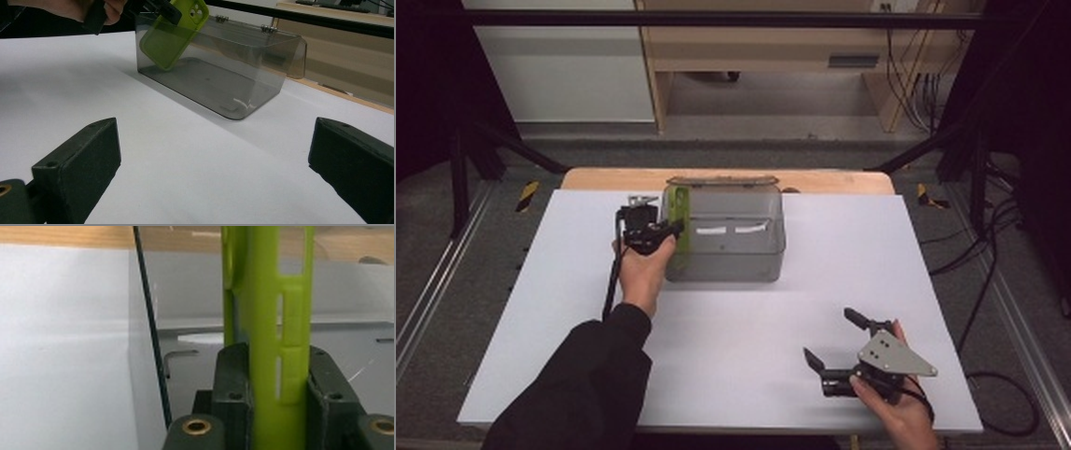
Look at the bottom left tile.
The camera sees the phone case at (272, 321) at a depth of 85 millimeters.
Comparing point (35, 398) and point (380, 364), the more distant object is point (380, 364).
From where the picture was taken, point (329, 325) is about 257 millimeters away.
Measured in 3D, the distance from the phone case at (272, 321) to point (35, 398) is 146 millimeters.
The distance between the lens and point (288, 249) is 83 millimeters.
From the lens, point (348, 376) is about 229 millimeters away.
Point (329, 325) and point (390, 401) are 71 millimeters apart.
